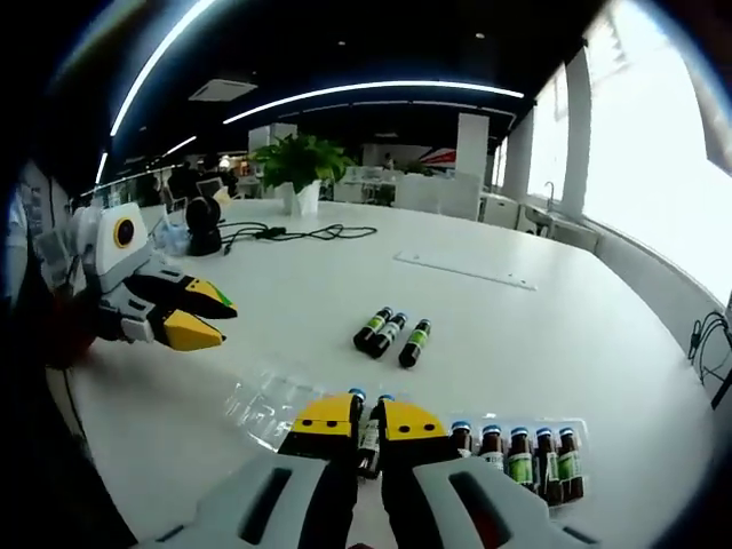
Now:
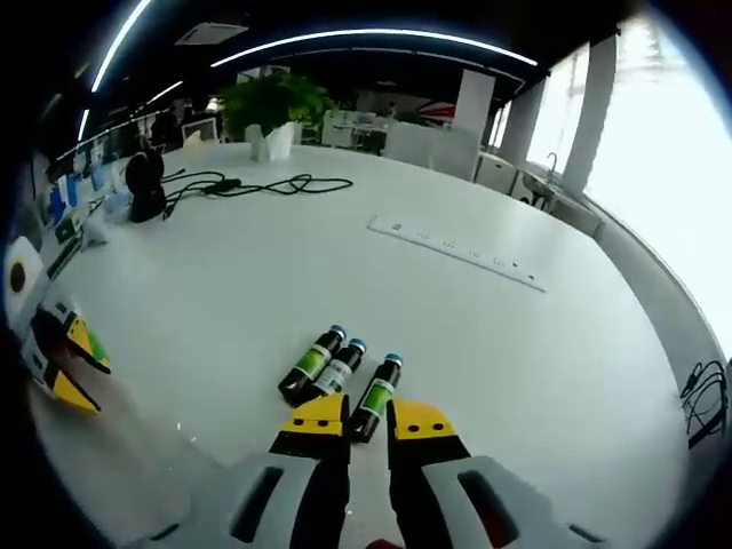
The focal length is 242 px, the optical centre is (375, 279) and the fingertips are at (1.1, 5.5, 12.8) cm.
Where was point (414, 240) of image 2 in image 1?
[433, 265]
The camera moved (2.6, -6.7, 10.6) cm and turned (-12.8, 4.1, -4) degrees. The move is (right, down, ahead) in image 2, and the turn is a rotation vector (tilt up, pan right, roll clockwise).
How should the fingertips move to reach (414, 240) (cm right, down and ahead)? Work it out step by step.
Same point in image 1: (433, 265)
Lens distortion: small
Without the rotation = (433, 265) rotated by (12.8, -4.1, 4) degrees = (419, 213)
Shift in y = 213 - 240 = -27 px
Pixels from centre = 213 - 279 = -66 px
Depth = (focal length · move down - pixels from centre · move ahead) / shift = (242 · (-6.7) - (-66) · 10.6) / (-27) = (-1621.4 - (-699.6)) / (-27) = -921.8 / (-27) = 34.1 cm
Right of the camera = (x - centre x) · depth / focal length = (414 - 375) · 34.1 / 242 = 5.5 cm
Down from the camera = (y - centre y) · depth / focal length = (240 - 279) · 34.1 / 242 = -5.5 cm
Offset = (right, down, depth) - fingertips = (5.5, -5.5, 34.1) - (1.1, 5.5, 12.8) = (4.4, -11.0, 21.3) cm
Between the fingers? no
